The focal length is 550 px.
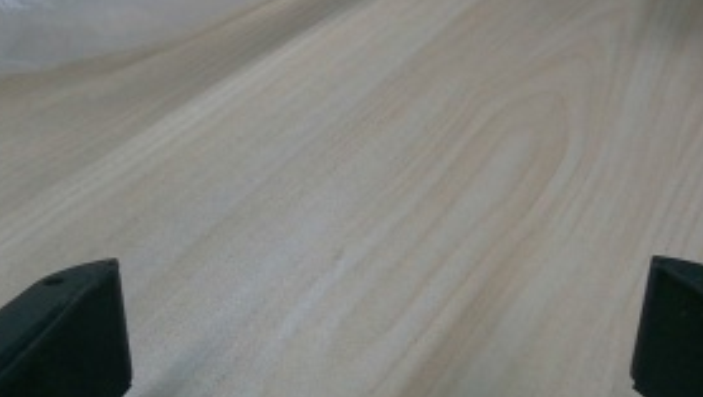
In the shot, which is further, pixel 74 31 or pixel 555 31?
pixel 555 31

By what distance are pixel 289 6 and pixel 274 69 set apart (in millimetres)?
38

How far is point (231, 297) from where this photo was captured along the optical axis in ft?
0.419

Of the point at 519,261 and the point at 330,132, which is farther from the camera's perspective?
the point at 330,132

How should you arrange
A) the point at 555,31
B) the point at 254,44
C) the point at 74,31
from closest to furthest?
the point at 74,31 < the point at 254,44 < the point at 555,31

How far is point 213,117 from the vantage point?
0.164m

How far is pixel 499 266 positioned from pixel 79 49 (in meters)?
0.129

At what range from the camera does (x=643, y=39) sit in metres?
0.235

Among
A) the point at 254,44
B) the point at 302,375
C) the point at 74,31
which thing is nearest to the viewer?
the point at 302,375

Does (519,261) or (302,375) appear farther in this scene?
(519,261)

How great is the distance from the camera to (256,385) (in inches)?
4.53

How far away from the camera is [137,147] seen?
152 millimetres

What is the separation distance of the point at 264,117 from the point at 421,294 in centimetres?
7.3

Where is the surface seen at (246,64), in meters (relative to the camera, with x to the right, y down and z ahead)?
(-0.035, -0.044, 0.183)

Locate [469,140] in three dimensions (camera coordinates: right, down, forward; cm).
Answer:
(3.7, -1.8, 17.6)

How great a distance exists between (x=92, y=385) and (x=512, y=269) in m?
0.106

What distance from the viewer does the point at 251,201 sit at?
147 mm

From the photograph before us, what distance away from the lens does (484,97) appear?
19.2 centimetres

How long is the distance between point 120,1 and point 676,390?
0.156m

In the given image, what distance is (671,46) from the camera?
0.769ft

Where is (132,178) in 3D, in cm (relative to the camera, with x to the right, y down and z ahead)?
(-5.8, -0.5, 14.5)

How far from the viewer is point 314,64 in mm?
189

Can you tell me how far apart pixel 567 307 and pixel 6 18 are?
15.8 centimetres
